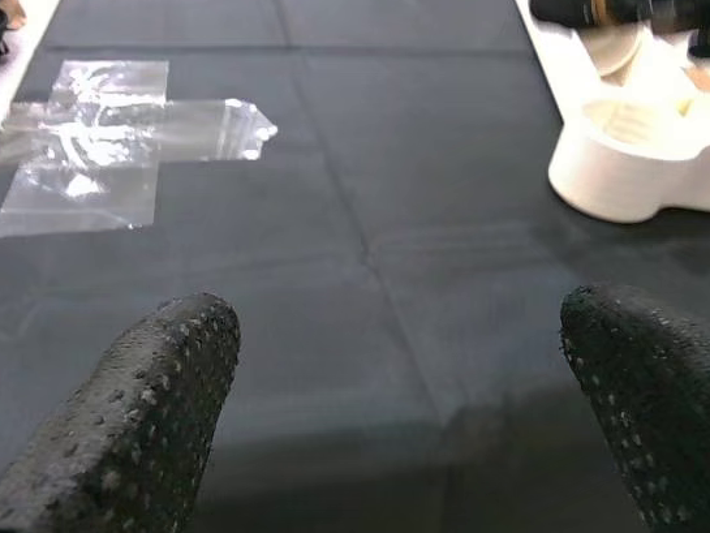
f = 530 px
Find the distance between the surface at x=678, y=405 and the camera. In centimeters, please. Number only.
6.7
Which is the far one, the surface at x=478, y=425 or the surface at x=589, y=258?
surface at x=589, y=258
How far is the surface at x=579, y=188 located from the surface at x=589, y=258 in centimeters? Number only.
3.5
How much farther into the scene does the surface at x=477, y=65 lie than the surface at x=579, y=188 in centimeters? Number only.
12.0
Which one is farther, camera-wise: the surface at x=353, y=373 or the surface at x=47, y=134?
surface at x=47, y=134
